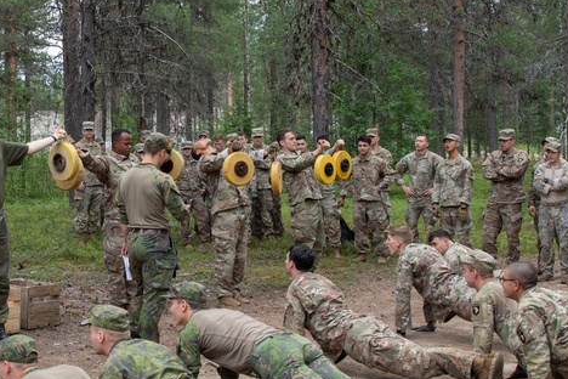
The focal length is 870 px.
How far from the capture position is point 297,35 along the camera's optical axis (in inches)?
718

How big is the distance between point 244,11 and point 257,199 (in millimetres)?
27055

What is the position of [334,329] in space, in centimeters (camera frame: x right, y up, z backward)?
(46, -131, -807)

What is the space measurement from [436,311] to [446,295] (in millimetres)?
575

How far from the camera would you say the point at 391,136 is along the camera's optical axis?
2460cm

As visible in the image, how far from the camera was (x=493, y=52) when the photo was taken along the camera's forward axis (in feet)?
104

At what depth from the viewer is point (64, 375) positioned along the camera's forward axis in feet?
16.4

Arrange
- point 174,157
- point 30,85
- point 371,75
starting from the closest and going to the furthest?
point 174,157
point 371,75
point 30,85

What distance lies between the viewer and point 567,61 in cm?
2983

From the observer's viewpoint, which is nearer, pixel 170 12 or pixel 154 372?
pixel 154 372

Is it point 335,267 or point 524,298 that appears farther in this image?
point 335,267

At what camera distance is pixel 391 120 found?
2463 centimetres

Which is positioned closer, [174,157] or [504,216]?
[174,157]

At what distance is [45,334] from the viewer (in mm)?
9677

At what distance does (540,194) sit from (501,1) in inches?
786

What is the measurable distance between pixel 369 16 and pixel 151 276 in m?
11.1

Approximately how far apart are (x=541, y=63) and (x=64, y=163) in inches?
891

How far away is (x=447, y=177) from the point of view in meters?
14.0

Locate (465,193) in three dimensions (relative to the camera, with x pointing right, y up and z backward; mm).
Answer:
(2853, -71, -13882)

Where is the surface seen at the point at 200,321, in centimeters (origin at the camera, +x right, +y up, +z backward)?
(-61, -96, -628)

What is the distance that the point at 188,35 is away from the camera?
3077 centimetres

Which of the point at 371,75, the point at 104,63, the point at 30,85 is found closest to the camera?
the point at 104,63

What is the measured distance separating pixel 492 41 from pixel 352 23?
12437mm
